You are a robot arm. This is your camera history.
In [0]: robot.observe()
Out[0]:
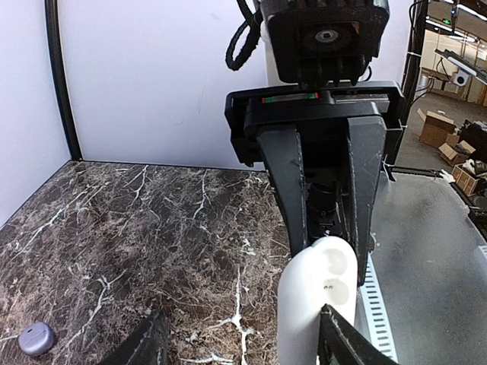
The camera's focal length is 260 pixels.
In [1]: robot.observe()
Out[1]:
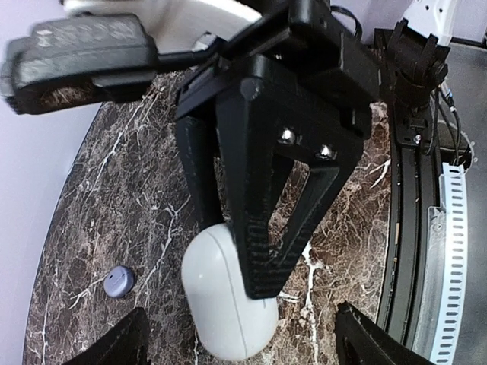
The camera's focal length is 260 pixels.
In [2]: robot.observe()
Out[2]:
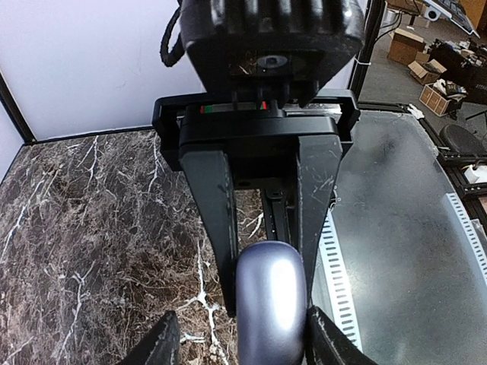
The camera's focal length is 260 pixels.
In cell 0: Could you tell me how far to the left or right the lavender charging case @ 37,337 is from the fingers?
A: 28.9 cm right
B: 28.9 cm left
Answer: B
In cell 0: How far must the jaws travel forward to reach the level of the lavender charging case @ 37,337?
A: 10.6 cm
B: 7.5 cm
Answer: B
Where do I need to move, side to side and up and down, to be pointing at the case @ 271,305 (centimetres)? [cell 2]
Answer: 1.0 cm right; 1.3 cm up
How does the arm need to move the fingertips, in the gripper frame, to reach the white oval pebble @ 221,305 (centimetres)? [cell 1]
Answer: 0.8 cm left; 0.6 cm up; 0.4 cm forward
